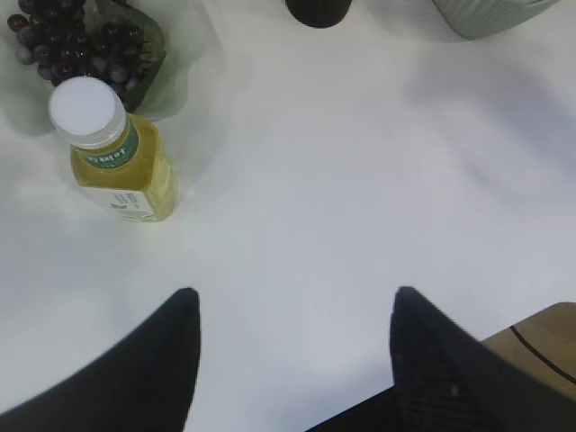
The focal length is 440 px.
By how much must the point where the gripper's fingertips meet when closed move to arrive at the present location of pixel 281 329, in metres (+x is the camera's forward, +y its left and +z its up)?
(0.325, 0.010, -0.098)

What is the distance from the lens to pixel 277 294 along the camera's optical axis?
1.488 feet

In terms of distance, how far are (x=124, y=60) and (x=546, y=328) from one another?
0.606m

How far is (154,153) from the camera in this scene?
337 millimetres

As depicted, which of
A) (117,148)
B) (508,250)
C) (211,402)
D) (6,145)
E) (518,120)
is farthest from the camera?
(518,120)

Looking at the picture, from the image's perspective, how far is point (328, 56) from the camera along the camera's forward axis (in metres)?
0.529

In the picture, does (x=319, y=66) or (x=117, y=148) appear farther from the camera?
(x=319, y=66)

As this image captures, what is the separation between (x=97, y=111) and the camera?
0.263m

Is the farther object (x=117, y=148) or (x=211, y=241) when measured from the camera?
(x=211, y=241)

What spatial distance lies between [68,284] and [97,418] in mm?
413

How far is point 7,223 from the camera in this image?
1.428 feet

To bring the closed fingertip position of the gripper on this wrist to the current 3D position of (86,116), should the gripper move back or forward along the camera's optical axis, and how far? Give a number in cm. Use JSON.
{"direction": "forward", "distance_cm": 14.1}

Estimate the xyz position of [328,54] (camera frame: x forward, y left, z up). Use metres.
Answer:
(0.530, -0.047, 0.175)

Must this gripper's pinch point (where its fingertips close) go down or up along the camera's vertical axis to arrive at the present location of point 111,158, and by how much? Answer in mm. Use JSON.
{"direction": "up", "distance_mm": 60}

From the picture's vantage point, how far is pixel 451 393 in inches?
3.20

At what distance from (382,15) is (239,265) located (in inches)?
13.93

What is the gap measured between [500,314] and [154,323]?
1.550 ft

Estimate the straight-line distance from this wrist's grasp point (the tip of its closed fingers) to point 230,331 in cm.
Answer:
33.8

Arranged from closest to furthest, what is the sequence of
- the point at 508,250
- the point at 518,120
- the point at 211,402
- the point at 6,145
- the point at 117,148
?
the point at 117,148, the point at 211,402, the point at 6,145, the point at 508,250, the point at 518,120

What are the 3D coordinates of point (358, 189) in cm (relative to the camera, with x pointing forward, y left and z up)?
(49.3, -7.8, 1.3)

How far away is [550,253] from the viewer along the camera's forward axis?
0.505 metres

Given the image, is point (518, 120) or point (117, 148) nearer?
point (117, 148)

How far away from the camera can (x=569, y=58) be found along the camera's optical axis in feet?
1.886

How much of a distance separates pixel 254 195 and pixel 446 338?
0.393m

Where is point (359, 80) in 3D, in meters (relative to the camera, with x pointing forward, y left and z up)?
(0.527, -0.084, 0.143)

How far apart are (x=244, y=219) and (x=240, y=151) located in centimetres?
7.6

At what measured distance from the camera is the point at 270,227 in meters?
0.469
